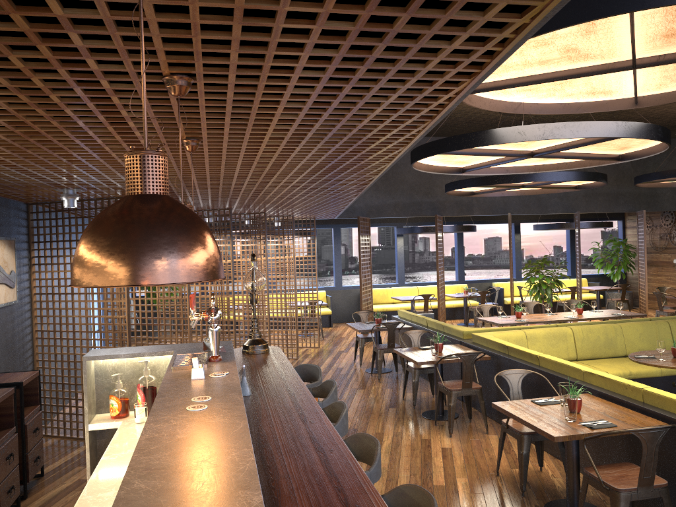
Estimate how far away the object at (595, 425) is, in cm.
413.1
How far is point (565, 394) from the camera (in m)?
4.57
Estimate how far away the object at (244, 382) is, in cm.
395.3
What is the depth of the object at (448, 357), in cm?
677.3
